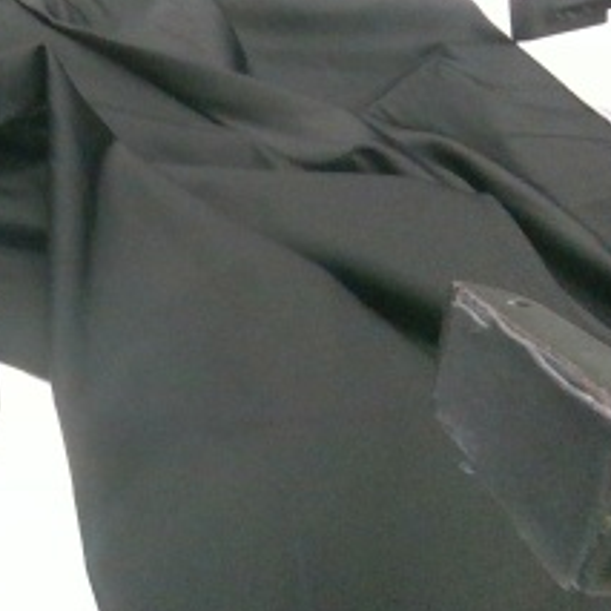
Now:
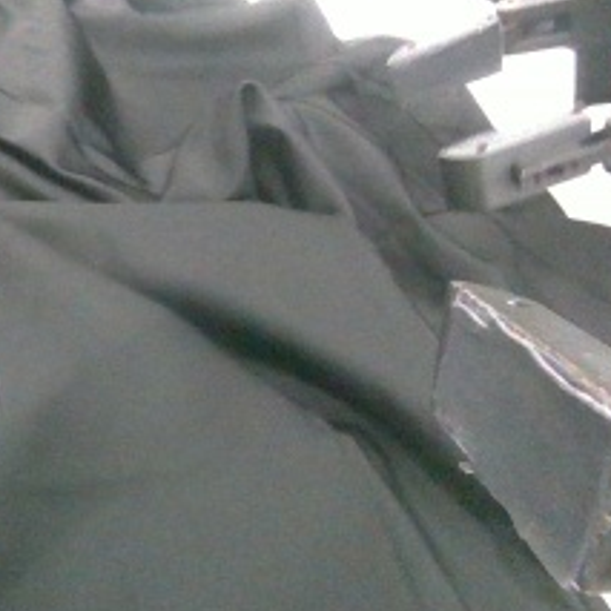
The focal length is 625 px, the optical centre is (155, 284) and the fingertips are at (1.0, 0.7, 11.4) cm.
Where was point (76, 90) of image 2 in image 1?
[219, 64]
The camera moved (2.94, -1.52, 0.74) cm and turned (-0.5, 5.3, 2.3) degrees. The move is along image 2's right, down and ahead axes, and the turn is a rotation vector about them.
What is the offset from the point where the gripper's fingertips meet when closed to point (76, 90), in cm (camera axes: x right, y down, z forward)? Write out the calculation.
In image 1: (219, 64)
Lens distortion: small
Without the rotation = (219, 64) rotated by (0.5, -5.3, -2.3) degrees = (152, 58)
Parallax in x = 152 − 76 = 76 px
Pixels from centre = 152 − 155 = -3 px
Depth = (focal length × move right − pixels from centre × move ahead) ÷ parallax = (625 × 2.94 − (-3) × 0.74) ÷ 76 = (1837.5 − (-2.22)) ÷ 76 = 1839.72 ÷ 76 = 24.2 cm
Right of the camera = (x − centre x) × depth ÷ focal length = (76 − 155) × 24.2 ÷ 625 = -3.1 cm
Down from the camera = (y − centre y) × depth ÷ focal length = (90 − 284) × 24.2 ÷ 625 = -7.5 cm
From the fingertips = (right, down, depth) − fingertips = (-3.1, -7.5, 24.2) − (1.0, 0.7, 11.4) = (-4.1, -8.2, 12.8) cm
Would closing now pinch that exact spot? no
